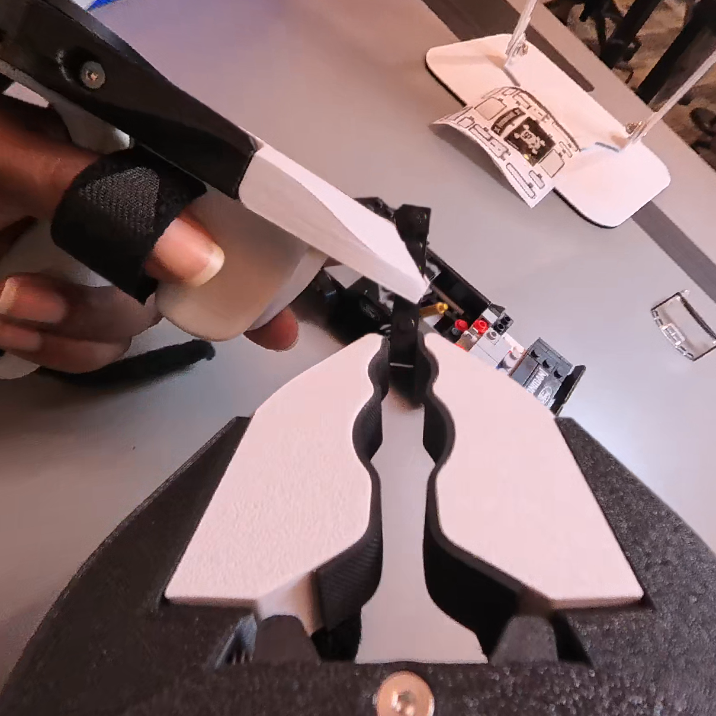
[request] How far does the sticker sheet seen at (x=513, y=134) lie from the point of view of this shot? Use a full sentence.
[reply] The camera depth at the sticker sheet seen at (x=513, y=134) is 37.4 cm.
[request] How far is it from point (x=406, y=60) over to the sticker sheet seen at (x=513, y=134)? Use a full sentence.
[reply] In the real scene, point (x=406, y=60) and the sticker sheet seen at (x=513, y=134) are separated by 11.6 cm, point to point.
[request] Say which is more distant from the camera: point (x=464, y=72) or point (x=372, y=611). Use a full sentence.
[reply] In terms of distance to the camera, between point (x=464, y=72) and point (x=372, y=611) the larger belongs to point (x=464, y=72).
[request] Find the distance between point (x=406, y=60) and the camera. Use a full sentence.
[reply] Point (x=406, y=60) lies at roughly 41.0 cm from the camera.
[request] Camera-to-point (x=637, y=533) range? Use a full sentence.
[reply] Point (x=637, y=533) lies at roughly 6.7 cm from the camera.
